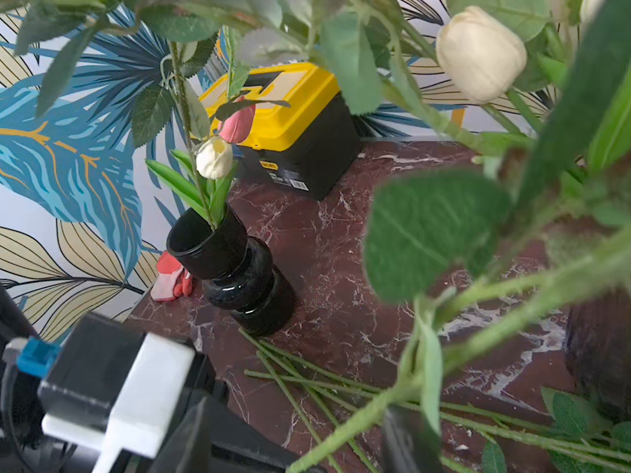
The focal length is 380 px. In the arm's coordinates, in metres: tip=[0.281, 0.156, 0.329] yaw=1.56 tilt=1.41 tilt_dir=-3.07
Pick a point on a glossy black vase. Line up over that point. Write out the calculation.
Glossy black vase: pixel (227, 258)
Going straight down, the gripper lands: below the image
Offset right in the image: about -0.178 m
Offset up in the image: about 0.292 m
Image right, in the arm's axes = (cos(yaw), sin(yaw)) = (cos(1.56), sin(1.56)) = (0.011, 1.000)
Image up, in the arm's axes = (-sin(yaw), cos(yaw)) = (-1.000, 0.011)
Move = offset right * image right + offset up * image up = -0.178 * (0.011, 1.000) + 0.292 * (-1.000, 0.011) = (-0.294, -0.175) m
Target = tip + move = (0.281, 0.156) + (-0.294, -0.175) = (-0.013, -0.019) m
Length of the move = sqrt((-0.294)^2 + (-0.175)^2) = 0.342 m
Already lined up (within 0.02 m)? 0.342 >= 0.02, so no
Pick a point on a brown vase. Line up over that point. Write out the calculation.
Brown vase: pixel (621, 369)
Going straight down, the gripper lands: below the image
Offset right in the image: about 0.148 m
Offset up in the image: about 0.120 m
Image right, in the arm's axes = (cos(yaw), sin(yaw)) = (cos(1.56), sin(1.56)) = (0.011, 1.000)
Image up, in the arm's axes = (-sin(yaw), cos(yaw)) = (-1.000, 0.011)
Move = offset right * image right + offset up * image up = 0.148 * (0.011, 1.000) + 0.120 * (-1.000, 0.011) = (-0.118, 0.149) m
Target = tip + move = (0.281, 0.156) + (-0.118, 0.149) = (0.163, 0.305) m
Length of the move = sqrt((-0.118)^2 + 0.149^2) = 0.190 m
Already lined up (within 0.02 m)? 0.190 >= 0.02, so no
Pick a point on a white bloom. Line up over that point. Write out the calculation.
White bloom: pixel (481, 51)
Going straight down, the gripper lands: below the image
Offset right in the image: about 0.100 m
Offset up in the image: about 0.150 m
Image right, in the arm's axes = (cos(yaw), sin(yaw)) = (cos(1.56), sin(1.56)) = (0.011, 1.000)
Image up, in the arm's axes = (-sin(yaw), cos(yaw)) = (-1.000, 0.011)
Move = offset right * image right + offset up * image up = 0.100 * (0.011, 1.000) + 0.150 * (-1.000, 0.011) = (-0.149, 0.102) m
Target = tip + move = (0.281, 0.156) + (-0.149, 0.102) = (0.132, 0.258) m
Length of the move = sqrt((-0.149)^2 + 0.102^2) = 0.181 m
Already lined up (within 0.02 m)? 0.181 >= 0.02, so no
